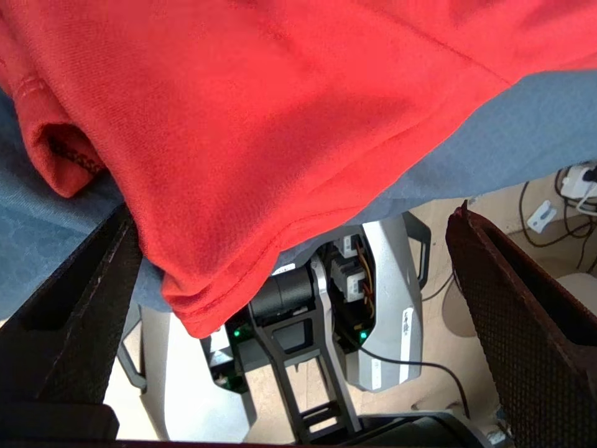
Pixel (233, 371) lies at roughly 0.75 m from the camera.
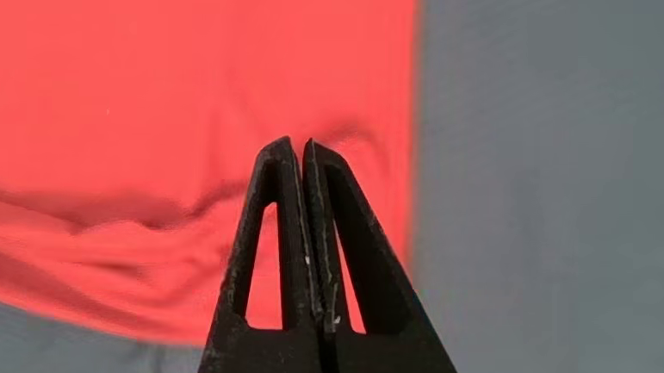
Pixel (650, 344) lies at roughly 0.45 m from the camera.
